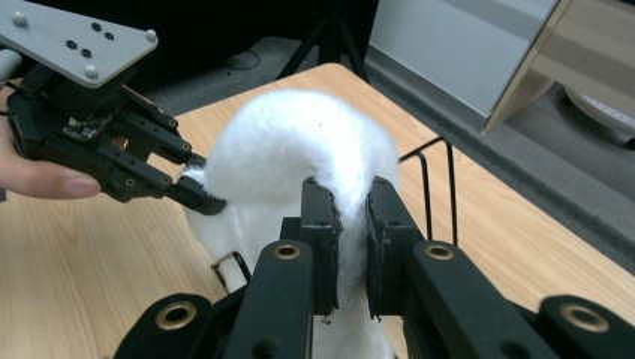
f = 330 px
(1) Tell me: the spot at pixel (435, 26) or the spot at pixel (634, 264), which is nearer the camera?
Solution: Looks like the spot at pixel (634, 264).
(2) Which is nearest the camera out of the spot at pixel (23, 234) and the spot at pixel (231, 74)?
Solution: It's the spot at pixel (23, 234).
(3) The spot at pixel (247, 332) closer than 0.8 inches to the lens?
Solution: No
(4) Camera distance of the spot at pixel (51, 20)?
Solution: About 6.4 inches.
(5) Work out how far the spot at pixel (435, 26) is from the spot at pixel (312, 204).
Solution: I get 60.3 inches.
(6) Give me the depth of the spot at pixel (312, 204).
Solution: Roughly 3.6 inches from the viewpoint.
